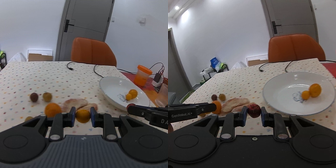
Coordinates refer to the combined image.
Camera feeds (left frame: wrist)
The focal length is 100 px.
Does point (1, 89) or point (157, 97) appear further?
point (157, 97)

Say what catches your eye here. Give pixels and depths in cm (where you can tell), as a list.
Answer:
- greenish fruit (47, 97): 24.6 cm
- small orange fruit (83, 115): 12.9 cm
- orange chair (92, 51): 76.8 cm
- brown fruit (34, 97): 23.2 cm
- orange-lidded cup (142, 75): 48.7 cm
- clear tumbler (165, 95)

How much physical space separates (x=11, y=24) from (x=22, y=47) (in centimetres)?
51.7

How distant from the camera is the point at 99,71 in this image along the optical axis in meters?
0.536

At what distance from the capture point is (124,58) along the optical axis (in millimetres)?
1282

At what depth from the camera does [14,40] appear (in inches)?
48.96

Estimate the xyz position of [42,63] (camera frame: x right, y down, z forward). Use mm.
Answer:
(-224, -112, 480)

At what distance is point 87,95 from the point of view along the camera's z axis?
317mm

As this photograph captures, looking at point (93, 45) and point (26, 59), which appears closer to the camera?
point (93, 45)

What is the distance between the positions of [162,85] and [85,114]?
1.410 feet

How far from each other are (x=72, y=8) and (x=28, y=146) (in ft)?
5.966

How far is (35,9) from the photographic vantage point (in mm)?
1099

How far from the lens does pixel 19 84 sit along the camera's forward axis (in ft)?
0.947

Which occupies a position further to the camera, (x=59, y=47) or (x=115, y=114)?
(x=59, y=47)

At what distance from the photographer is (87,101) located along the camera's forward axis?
10.87 inches

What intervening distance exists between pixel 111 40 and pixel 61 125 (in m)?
1.773

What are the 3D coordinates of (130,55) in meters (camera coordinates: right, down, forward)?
(0.631, -0.383, 1.157)

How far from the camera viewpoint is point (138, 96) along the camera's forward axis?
35.0 cm
